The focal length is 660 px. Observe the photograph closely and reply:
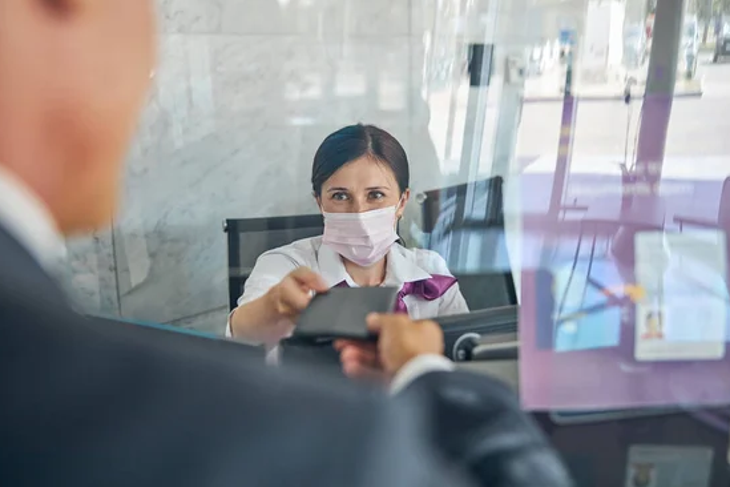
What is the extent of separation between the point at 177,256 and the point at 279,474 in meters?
1.96

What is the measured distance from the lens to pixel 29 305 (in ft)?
1.02

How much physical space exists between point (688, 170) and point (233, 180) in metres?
1.54

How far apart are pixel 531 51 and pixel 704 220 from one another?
5.67ft

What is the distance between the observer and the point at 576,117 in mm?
1186

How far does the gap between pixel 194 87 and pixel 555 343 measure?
5.46ft

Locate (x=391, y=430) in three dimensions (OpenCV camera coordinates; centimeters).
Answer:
(1, 9, 31)

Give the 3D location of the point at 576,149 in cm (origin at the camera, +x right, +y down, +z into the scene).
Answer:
(31, -14, 97)

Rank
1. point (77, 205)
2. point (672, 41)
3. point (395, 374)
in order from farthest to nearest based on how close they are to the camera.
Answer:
point (672, 41) → point (395, 374) → point (77, 205)

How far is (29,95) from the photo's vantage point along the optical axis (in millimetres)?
413

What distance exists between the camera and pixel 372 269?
1.36m

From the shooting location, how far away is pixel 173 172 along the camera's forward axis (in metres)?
2.09

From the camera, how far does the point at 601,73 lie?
229 cm

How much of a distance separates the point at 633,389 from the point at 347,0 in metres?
1.83

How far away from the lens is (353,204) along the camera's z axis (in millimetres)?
1410

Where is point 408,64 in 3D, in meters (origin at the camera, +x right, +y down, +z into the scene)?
(0.16, -0.63, 2.34)

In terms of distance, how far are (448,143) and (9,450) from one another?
7.27 feet

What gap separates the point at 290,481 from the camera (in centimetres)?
28

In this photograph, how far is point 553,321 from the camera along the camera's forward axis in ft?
2.35

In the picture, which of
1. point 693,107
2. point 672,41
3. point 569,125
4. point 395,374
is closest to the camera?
point 395,374

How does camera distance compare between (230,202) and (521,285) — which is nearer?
(521,285)

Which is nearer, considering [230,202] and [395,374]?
[395,374]

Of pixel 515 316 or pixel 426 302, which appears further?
pixel 426 302
